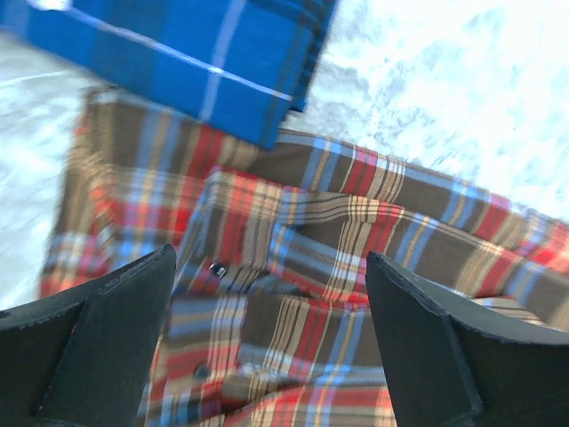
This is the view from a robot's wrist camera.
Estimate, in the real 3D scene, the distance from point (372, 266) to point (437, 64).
22.6 cm
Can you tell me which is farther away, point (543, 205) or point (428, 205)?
Point (543, 205)
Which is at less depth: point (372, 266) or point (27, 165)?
Point (372, 266)
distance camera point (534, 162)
31.7 cm
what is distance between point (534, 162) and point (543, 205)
4.2 cm
